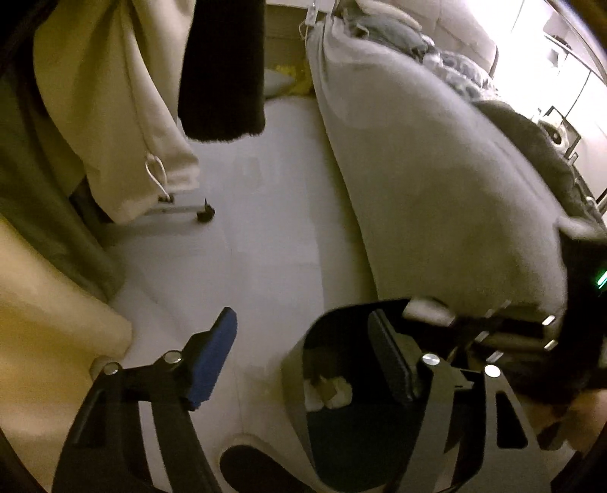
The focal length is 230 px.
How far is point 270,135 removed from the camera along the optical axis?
0.817 metres

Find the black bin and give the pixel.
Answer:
(304, 379)

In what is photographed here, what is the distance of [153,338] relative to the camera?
16.36 inches

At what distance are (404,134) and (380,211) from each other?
172mm

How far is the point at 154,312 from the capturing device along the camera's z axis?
0.443m

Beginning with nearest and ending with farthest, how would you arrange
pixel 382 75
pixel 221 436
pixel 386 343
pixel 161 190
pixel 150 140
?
pixel 386 343
pixel 150 140
pixel 161 190
pixel 221 436
pixel 382 75

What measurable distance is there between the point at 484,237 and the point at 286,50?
153.9 centimetres

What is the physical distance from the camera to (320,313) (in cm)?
51.7

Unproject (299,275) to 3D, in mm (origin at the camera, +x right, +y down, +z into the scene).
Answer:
(-3, 60, 555)

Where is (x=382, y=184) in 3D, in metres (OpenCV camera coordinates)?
(0.173, -0.140, 0.456)

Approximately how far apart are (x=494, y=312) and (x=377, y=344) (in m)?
0.144

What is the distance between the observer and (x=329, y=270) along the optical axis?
0.576m

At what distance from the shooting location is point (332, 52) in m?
0.711

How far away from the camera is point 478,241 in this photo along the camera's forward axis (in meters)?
0.241

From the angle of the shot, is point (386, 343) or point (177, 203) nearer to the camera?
point (386, 343)

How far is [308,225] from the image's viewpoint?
630 mm

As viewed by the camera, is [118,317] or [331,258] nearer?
[118,317]

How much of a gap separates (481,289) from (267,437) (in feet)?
1.545
